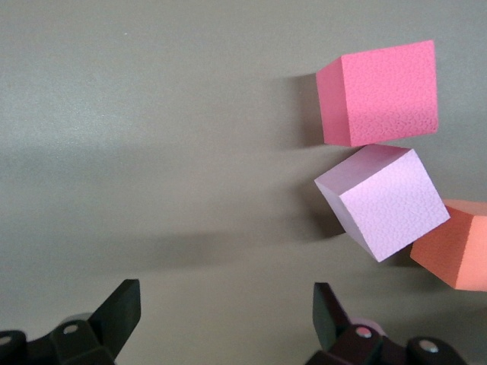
How far apart are the jaw tips and the pink block near (377, 94)?
A) 15.8 cm
B) 3.6 cm
C) 33.1 cm
D) 7.5 cm
=> A
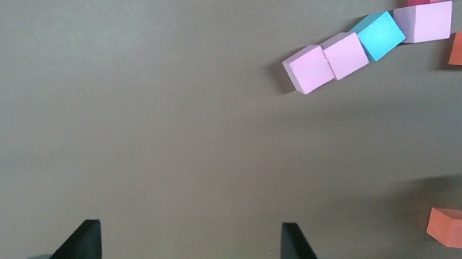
How far apart are the jaw tips and the pink block near (307, 67)?
A) 43.4 cm
B) 23.9 cm
=> A
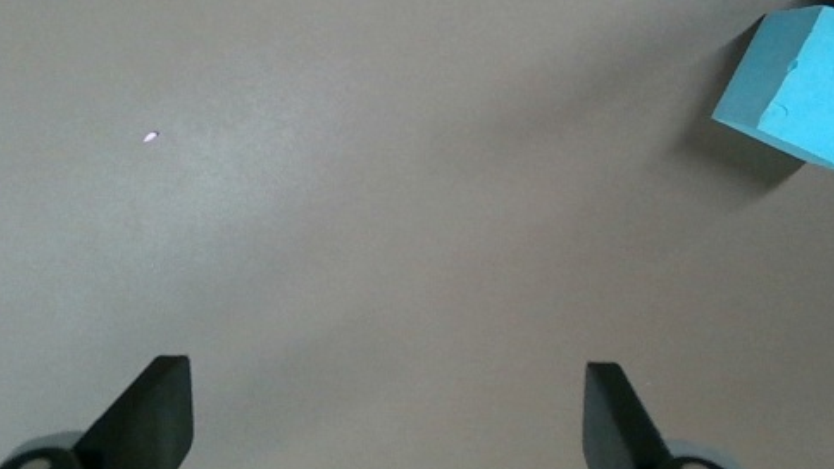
How far apart are the jaw tips and the light blue block near (826, 88)?
A) 24.6 cm
B) 14.2 cm
C) 8.2 cm
=> A
